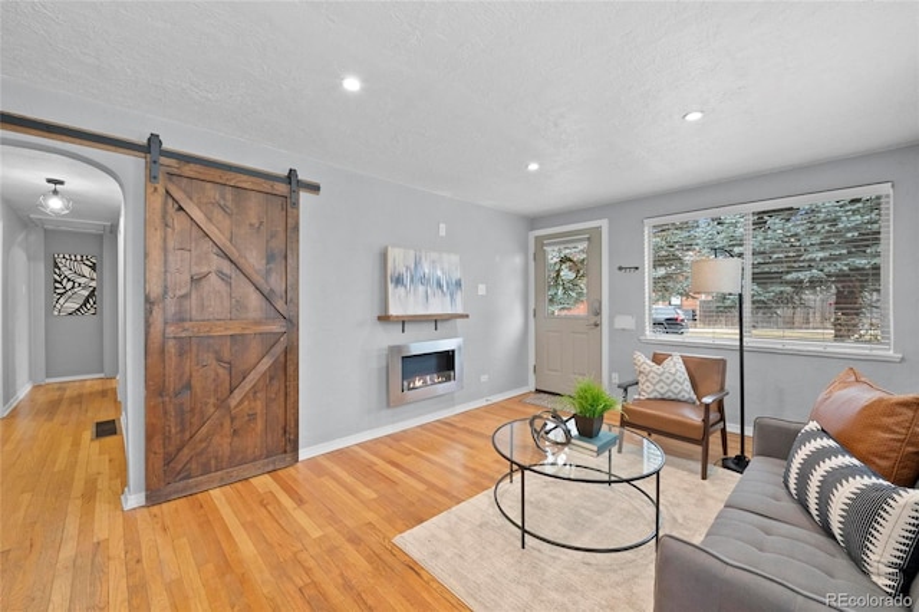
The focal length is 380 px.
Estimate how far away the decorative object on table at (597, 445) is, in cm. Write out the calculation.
Edges: (570, 448), (618, 440)
Physical size ≈ 28.6 cm
Size in the image = √((618 − 570)² + (448 − 440)²) = 49 px
Depth = focal length × physical size ÷ size in the image = 380 × 28.6 ÷ 49 = 221.8 cm
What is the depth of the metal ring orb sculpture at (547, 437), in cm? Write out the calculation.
Edges: (550, 409), (550, 463)
Physical size ≈ 32.6 cm
Size in the image = 463 − 409 = 54 px
Depth = focal length × physical size ÷ size in the image = 380 × 32.6 ÷ 54 = 229.4 cm
